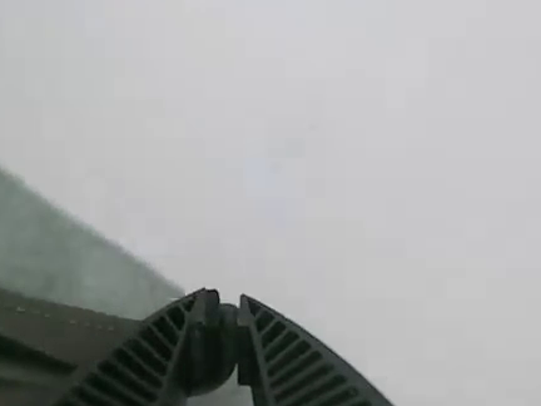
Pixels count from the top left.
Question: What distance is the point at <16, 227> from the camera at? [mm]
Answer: 309

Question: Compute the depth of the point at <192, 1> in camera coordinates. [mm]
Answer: 269

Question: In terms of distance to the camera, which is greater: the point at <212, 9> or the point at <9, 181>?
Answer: point at <9, 181>

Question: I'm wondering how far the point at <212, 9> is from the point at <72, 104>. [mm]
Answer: 93

